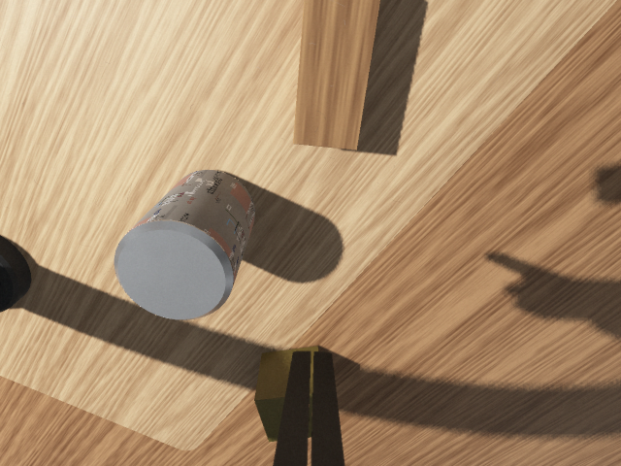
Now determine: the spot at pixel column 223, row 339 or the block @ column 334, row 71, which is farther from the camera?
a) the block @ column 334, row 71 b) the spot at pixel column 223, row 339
b)
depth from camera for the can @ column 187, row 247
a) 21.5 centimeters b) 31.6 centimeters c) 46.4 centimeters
a)
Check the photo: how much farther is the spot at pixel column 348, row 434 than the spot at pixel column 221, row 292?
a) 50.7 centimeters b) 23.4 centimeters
b)
